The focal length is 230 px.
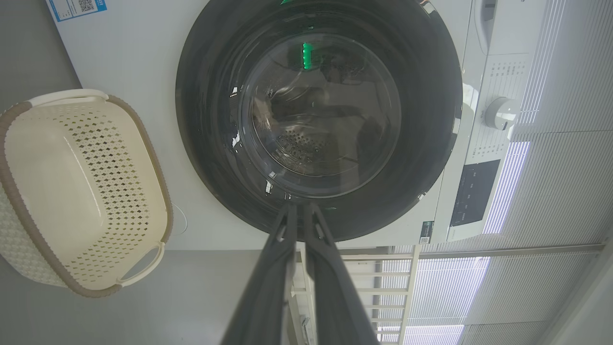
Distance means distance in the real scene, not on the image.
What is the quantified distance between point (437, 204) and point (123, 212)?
2.223 feet

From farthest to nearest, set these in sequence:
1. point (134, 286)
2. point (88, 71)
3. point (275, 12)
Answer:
1. point (134, 286)
2. point (88, 71)
3. point (275, 12)

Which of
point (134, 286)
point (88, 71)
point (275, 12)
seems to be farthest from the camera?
point (134, 286)

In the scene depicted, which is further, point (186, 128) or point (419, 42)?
point (186, 128)

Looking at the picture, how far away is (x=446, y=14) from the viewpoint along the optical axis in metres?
0.347

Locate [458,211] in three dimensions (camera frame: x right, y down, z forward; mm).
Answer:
(329, 56, 510)

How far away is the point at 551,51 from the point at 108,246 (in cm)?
98.5

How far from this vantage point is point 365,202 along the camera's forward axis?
0.482 m

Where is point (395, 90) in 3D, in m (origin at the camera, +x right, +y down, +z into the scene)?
(0.153, -0.167, 0.406)

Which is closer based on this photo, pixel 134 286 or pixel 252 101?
pixel 252 101

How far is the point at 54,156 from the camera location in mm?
404

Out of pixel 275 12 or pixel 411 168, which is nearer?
pixel 275 12

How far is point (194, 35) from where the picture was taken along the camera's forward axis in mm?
350

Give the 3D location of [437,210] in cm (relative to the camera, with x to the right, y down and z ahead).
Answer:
(28.1, 5.4, 50.9)

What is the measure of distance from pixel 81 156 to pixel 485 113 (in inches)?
30.36

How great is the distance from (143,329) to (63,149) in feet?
1.515

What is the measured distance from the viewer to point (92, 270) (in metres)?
0.380

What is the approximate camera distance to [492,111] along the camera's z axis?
1.325ft

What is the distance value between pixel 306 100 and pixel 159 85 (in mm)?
271

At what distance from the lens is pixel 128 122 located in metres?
0.422

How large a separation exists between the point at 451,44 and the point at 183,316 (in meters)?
0.964

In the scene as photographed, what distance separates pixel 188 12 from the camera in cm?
36.2

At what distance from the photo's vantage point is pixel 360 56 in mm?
388
